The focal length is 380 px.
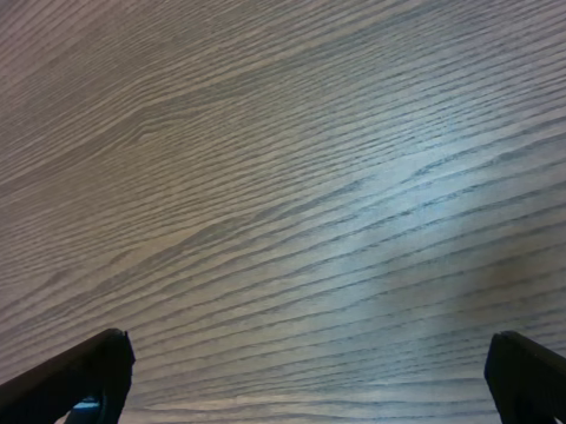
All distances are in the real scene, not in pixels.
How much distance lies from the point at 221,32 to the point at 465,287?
0.757 feet

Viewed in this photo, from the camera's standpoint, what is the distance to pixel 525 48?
0.191m

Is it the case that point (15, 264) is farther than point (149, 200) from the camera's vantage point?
Yes

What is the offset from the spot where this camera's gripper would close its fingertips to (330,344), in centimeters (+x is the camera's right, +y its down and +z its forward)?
(2.4, 4.8, 14.2)

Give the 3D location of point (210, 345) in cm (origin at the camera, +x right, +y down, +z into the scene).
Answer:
(-5.1, 9.5, 27.4)

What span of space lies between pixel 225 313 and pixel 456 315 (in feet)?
0.493

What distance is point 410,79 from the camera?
21.6 cm

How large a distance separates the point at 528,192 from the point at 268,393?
0.660ft

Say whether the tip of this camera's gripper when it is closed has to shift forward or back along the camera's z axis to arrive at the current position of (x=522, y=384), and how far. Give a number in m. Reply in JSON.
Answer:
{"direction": "back", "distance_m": 0.017}

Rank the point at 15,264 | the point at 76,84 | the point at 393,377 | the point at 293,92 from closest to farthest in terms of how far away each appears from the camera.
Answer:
the point at 393,377
the point at 293,92
the point at 76,84
the point at 15,264

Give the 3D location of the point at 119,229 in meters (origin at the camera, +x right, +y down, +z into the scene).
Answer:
(-0.128, 0.013, 0.310)

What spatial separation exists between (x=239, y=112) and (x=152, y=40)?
99mm

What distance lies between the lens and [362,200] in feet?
0.748

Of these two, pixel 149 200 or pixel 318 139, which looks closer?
pixel 318 139

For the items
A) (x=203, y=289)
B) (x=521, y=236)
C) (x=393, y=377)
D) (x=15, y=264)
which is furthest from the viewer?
(x=15, y=264)

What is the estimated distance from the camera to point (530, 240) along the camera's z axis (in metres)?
0.190

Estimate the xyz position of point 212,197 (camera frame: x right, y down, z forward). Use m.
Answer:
(-0.049, -0.010, 0.273)

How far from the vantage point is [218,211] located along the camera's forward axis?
27.1 cm

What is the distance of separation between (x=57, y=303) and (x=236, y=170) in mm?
208

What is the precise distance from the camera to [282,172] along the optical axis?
0.822 ft

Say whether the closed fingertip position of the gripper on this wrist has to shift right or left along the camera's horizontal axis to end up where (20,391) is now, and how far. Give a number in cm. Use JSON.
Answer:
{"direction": "left", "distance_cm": 4.9}

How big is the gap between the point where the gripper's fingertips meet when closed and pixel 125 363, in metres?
0.045

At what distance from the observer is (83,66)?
0.327 meters

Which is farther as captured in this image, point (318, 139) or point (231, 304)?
point (231, 304)

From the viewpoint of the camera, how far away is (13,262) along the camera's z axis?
36.5 centimetres

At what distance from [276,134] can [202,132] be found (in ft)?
0.194

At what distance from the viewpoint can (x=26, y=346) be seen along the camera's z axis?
14.06 inches
